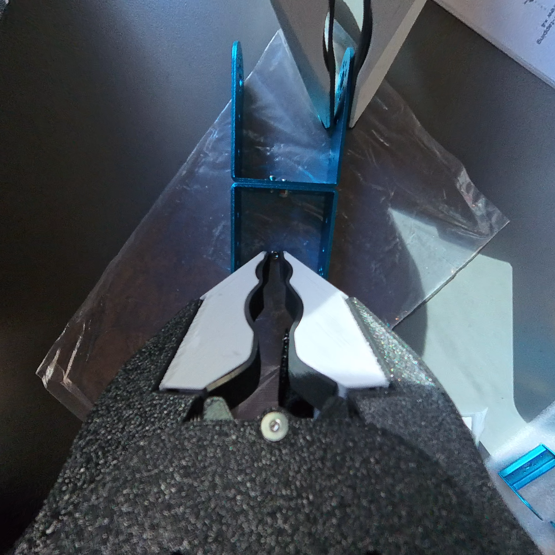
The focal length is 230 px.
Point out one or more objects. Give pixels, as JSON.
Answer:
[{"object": "small dark screw", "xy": [274, 254]}]

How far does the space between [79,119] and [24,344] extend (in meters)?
0.16

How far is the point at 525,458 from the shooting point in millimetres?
188

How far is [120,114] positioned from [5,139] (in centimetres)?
7.2

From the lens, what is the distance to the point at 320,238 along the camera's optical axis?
15.3cm

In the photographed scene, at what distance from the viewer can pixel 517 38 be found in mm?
126

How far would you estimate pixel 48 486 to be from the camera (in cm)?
20.8

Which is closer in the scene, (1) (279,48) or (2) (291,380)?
(2) (291,380)

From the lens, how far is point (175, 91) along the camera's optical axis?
133 millimetres

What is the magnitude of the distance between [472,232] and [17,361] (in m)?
0.34

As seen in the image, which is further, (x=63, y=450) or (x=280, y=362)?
(x=63, y=450)

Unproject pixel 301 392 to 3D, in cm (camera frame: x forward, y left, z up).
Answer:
(7.5, -0.8, -3.7)

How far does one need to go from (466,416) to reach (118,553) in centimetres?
24.3

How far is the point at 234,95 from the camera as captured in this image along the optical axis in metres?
0.11

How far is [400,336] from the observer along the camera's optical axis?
17.1cm

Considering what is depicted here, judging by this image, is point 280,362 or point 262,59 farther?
point 280,362

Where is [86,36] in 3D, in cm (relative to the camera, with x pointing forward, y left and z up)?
(12.6, 10.3, 13.1)

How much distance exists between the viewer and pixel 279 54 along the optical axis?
0.421ft
